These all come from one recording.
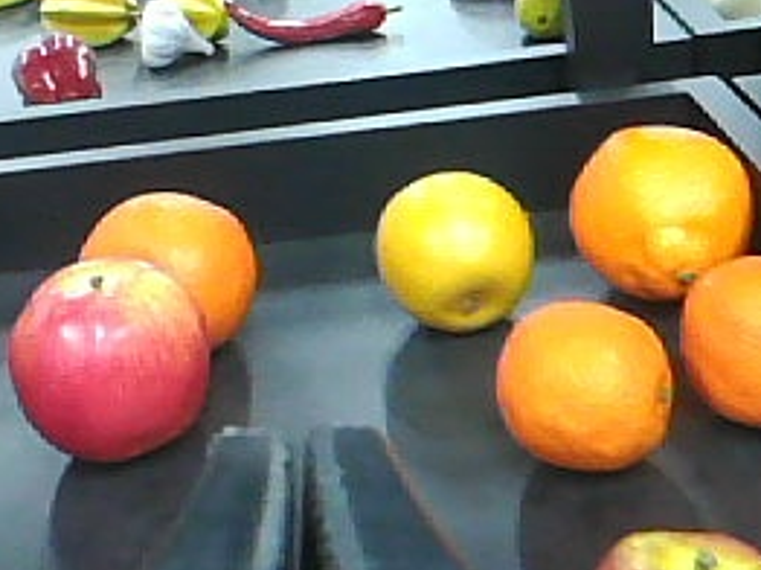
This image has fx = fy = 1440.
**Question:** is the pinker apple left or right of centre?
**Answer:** left

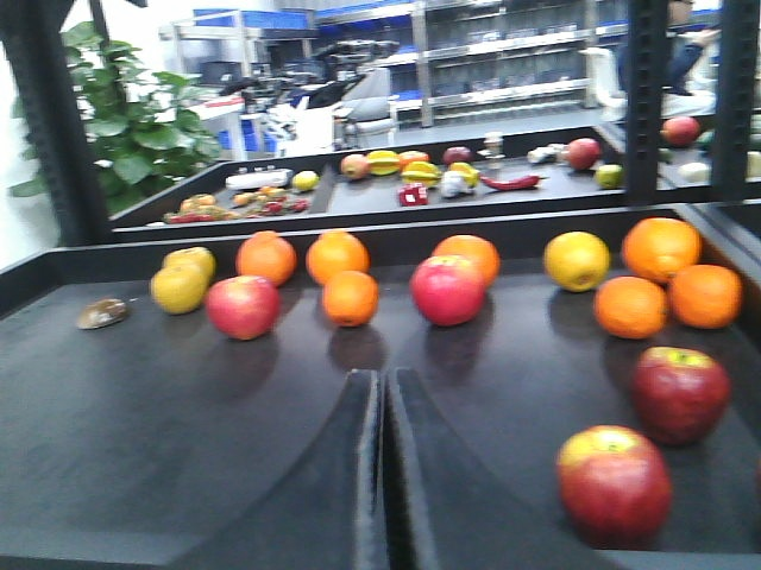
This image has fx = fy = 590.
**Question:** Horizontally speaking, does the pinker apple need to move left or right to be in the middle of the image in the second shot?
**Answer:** right

